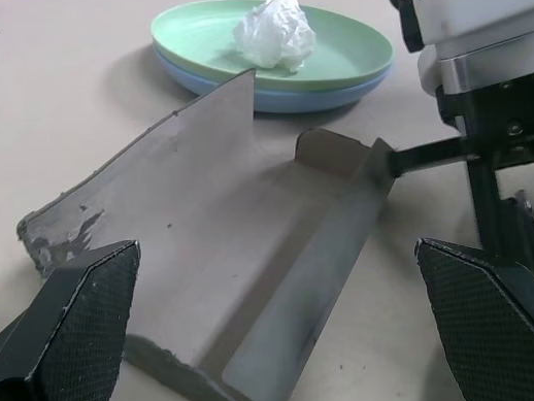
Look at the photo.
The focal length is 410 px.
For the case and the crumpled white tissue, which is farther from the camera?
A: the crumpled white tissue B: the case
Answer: A
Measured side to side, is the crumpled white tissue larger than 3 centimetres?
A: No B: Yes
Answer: B
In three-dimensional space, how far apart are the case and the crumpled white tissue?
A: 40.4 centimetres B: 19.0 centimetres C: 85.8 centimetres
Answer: B
